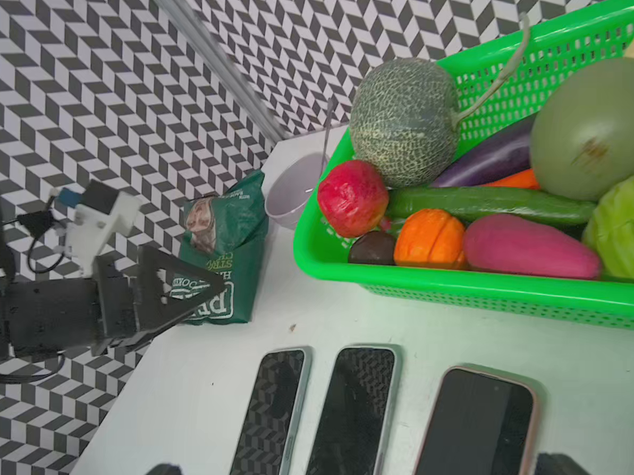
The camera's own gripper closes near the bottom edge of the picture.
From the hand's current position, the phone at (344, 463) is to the right.
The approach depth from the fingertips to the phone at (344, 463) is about 0.137 metres.
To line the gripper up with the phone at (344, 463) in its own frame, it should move 0.014 metres to the right and 0.187 metres down.
